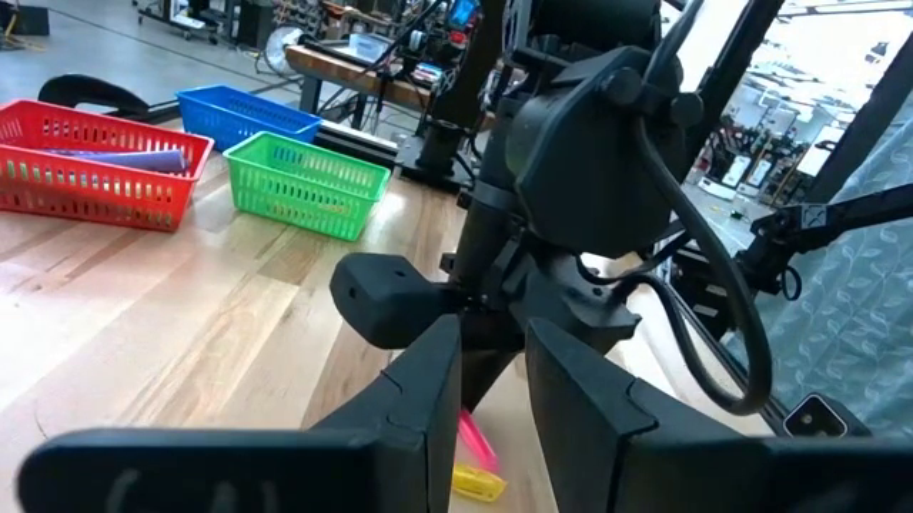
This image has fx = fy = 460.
Prompt: In 3D, how far are the fingertips from the red tray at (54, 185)?
Response: 407 mm

Prompt: how much further does the gripper need to advance to be level with the yellow marker at (480, 485)
Response: 110 mm

Prompt: For the TCP to reach the pink marker at (474, 439), what translation is needed in the TCP frame?
Response: 1 mm to the left, 154 mm down, 144 mm forward

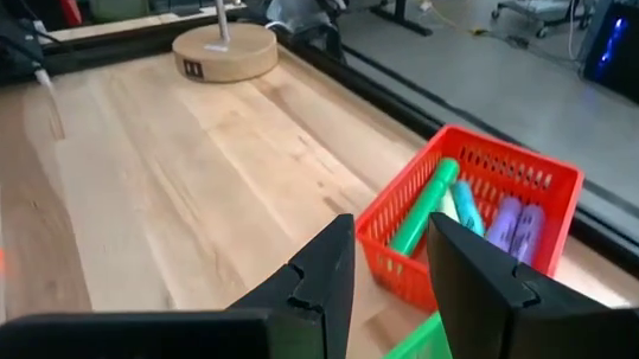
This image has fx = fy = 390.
Prompt: In 3D, how far are the fingertips from the green tray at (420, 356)?
Response: 111 mm

Prompt: how much further does the gripper need to advance to be level with the purple marker at (499, 234)
Response: 133 mm

Prompt: For the TCP to reach the green marker at (407, 237), what translation is needed in the TCP frame?
Response: 23 mm to the right, 90 mm down, 141 mm forward

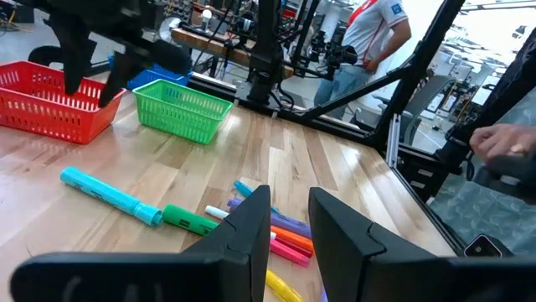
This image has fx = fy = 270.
Prompt: In 3D, how far are the fingertips from the blue marker at (73, 176)?
Response: 297 mm

Prompt: how much further does the gripper need to advance to be level with the green tray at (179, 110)
Response: 352 mm

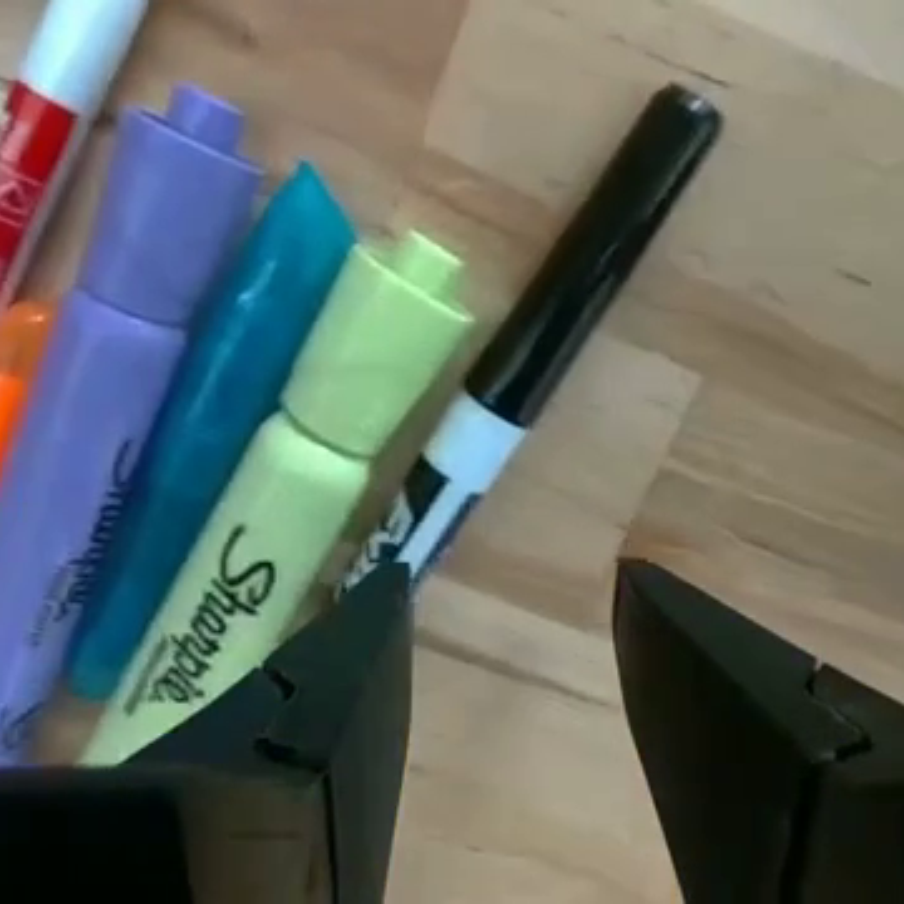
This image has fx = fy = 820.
Prompt: In 3D, how far are the fingertips from the black marker?
Response: 31 mm

